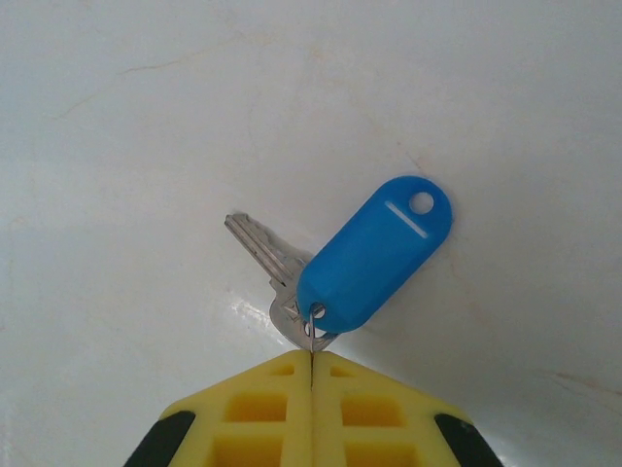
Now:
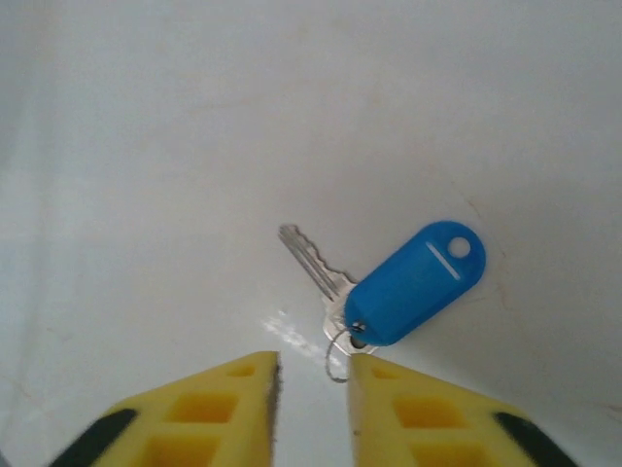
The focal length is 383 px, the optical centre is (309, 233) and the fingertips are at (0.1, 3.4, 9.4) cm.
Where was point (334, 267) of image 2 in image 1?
[285, 248]
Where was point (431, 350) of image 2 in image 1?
[393, 331]
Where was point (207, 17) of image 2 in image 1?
out of view
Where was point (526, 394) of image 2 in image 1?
[480, 366]
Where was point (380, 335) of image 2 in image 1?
[344, 317]
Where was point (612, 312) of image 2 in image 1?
[564, 274]
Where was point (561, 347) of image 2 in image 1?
[514, 314]
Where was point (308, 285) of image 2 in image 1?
[259, 273]
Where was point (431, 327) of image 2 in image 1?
[396, 302]
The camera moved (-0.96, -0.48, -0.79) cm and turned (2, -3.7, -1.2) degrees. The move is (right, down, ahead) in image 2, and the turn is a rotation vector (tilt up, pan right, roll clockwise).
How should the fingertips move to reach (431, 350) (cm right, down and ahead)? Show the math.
In image 1: (393, 331)
Lens distortion: too large to triangulate
Depth by eye ~ 11.7 cm
Right of the camera = (x - centre x) * depth / focal length = (431 - 309) * 11.7 / 383 = 3.7 cm
Down from the camera = (y - centre y) * depth / focal length = (350 - 233) * 11.7 / 383 = 3.6 cm
From the fingertips = (right, down, depth) - fingertips = (3.7, 3.6, 11.7) - (0.1, 3.4, 9.4) = (3.6, 0.2, 2.3) cm
Would the fingertips close on that exact spot? no
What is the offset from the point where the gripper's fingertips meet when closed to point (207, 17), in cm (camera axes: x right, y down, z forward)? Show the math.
In image 1: out of view, so can't triangulate
Depth by eye ~ 15.7 cm
Right of the camera = (x - centre x) * depth / focal length = (207 - 309) * 15.7 / 383 = -4.2 cm
Down from the camera = (y - centre y) * depth / focal length = (17 - 233) * 15.7 / 383 = -8.9 cm
From the fingertips = (right, down, depth) - fingertips = (-4.2, -8.9, 15.7) - (0.1, 3.4, 9.4) = (-4.3, -12.3, 6.3) cm
Would the fingertips close on that exact spot? no
